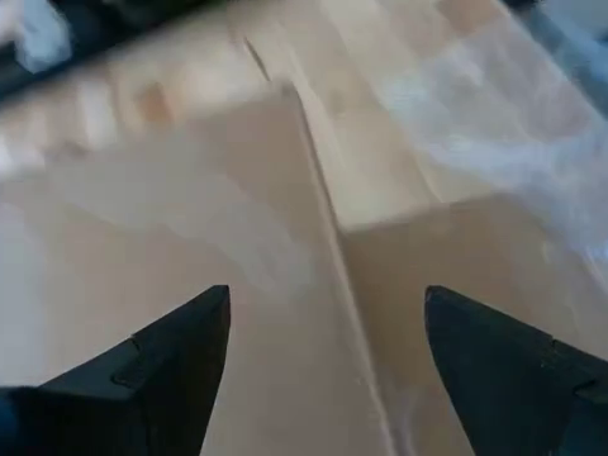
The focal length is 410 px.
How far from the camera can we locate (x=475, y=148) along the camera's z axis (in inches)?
13.01

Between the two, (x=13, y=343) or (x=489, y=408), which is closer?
(x=489, y=408)

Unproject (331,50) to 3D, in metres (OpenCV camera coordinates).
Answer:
(0.025, -0.168, 0.389)

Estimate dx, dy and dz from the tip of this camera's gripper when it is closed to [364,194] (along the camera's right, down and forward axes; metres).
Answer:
(0.041, -0.047, 0.220)

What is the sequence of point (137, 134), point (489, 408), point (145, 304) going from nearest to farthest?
1. point (489, 408)
2. point (145, 304)
3. point (137, 134)

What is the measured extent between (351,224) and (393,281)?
0.054 m

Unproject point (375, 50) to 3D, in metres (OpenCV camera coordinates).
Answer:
(0.066, -0.165, 0.382)

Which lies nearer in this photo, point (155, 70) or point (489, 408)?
point (489, 408)

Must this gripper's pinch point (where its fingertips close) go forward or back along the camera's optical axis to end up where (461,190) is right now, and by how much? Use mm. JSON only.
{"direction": "forward", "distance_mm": 210}

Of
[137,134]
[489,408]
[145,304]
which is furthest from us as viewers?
[137,134]

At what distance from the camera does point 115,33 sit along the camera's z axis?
0.421 metres

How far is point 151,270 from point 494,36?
14.02 inches

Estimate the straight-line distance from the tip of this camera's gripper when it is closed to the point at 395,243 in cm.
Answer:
20.9

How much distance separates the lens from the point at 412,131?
345 millimetres

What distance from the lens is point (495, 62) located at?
357 mm

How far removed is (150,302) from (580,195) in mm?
326

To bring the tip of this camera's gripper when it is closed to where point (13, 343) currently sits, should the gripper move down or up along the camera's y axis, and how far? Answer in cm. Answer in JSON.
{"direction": "down", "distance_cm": 6.9}

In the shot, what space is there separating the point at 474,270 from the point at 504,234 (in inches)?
1.42

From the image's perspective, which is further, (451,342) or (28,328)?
(28,328)

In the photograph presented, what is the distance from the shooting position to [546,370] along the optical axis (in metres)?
0.064

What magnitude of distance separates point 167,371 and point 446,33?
15.77 inches

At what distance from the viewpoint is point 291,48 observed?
1.298ft

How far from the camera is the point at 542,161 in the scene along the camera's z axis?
0.318 meters

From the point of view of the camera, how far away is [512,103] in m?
0.341

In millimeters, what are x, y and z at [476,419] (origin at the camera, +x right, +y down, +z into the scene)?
(35, 39, 83)

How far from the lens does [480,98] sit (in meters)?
0.347

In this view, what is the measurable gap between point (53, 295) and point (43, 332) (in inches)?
1.14
